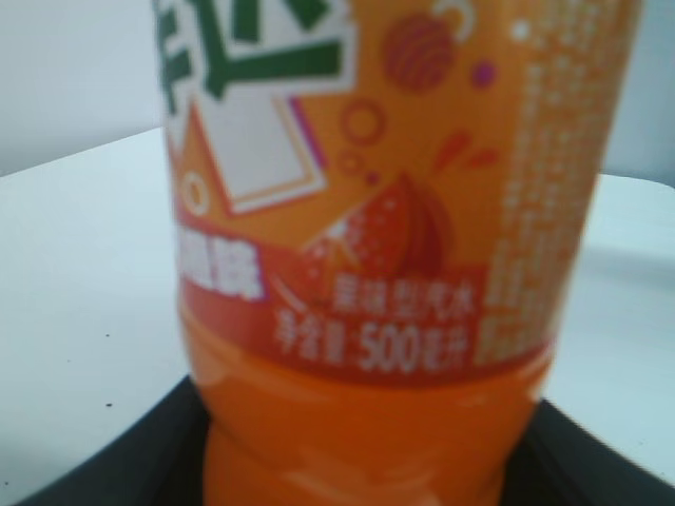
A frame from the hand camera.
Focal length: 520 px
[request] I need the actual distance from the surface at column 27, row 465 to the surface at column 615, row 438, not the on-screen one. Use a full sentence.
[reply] The segment joining the surface at column 27, row 465 and the surface at column 615, row 438 has a length of 25.0 centimetres.
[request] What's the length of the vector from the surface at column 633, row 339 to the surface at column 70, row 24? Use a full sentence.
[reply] The Euclidean distance from the surface at column 633, row 339 to the surface at column 70, row 24 measures 59.9 centimetres.
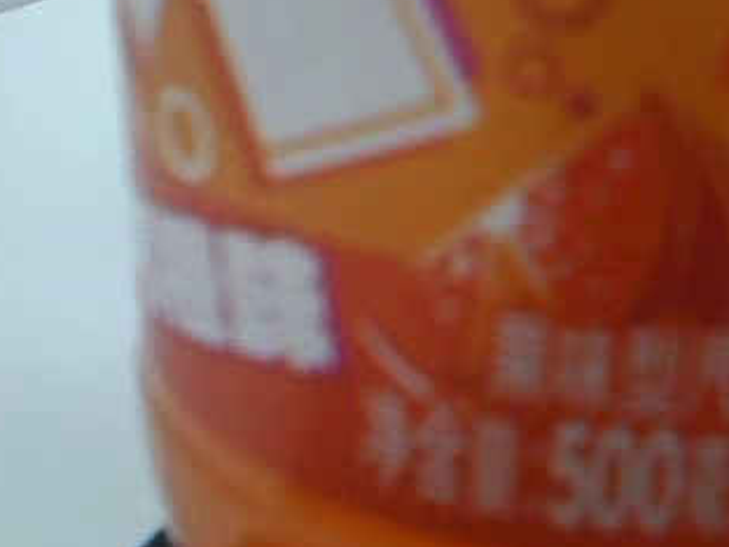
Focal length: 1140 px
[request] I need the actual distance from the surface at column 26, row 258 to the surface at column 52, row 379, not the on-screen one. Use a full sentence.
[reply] The segment joining the surface at column 26, row 258 and the surface at column 52, row 379 has a length of 7.1 centimetres.
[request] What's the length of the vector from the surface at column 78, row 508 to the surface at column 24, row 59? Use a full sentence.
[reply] The Euclidean distance from the surface at column 78, row 508 to the surface at column 24, row 59 measures 31.8 centimetres.
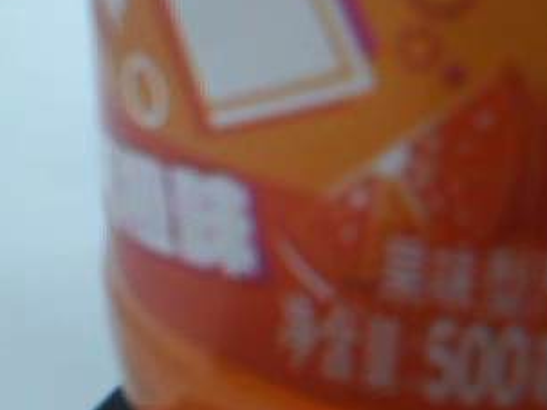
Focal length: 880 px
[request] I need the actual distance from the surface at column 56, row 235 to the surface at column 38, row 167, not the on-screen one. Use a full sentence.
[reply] The segment joining the surface at column 56, row 235 and the surface at column 38, row 167 has a length of 5.6 centimetres.
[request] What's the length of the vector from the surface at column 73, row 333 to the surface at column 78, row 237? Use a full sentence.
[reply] The Euclidean distance from the surface at column 73, row 333 to the surface at column 78, row 237 measures 5.8 centimetres.
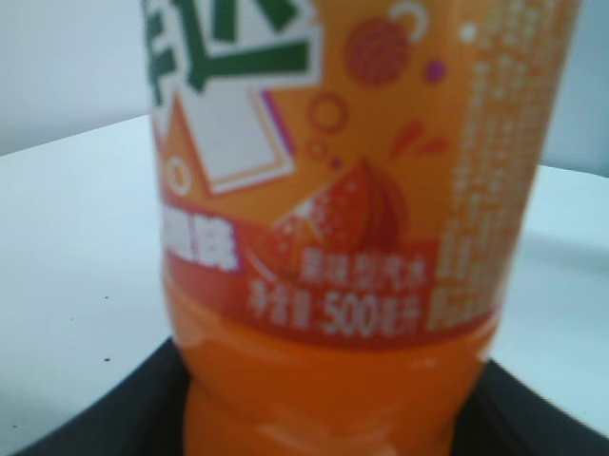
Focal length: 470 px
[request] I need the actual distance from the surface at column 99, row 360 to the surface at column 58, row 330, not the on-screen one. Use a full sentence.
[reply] The segment joining the surface at column 99, row 360 and the surface at column 58, row 330 has a length of 3.6 centimetres.
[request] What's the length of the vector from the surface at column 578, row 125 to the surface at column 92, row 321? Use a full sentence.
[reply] The Euclidean distance from the surface at column 578, row 125 to the surface at column 92, row 321 measures 51.6 centimetres.
